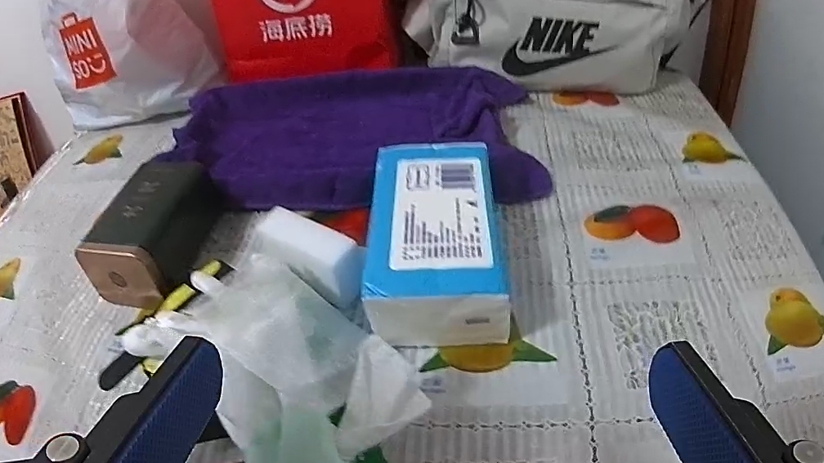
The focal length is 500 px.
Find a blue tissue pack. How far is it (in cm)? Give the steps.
Pixel: (435, 243)
Endpoints: (365, 248), (503, 243)
Apparent size = sqrt((503 - 365)^2 + (248 - 243)^2) = 138 px
True size ≈ 9.0 cm
Depth = focal length * true size / apparent size = 500 * 9.0 / 138 = 32.6 cm
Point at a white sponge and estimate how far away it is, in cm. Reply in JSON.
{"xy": [308, 247], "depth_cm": 34.0}
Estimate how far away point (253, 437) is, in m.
0.247
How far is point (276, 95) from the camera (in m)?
0.591
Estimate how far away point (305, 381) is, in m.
0.268
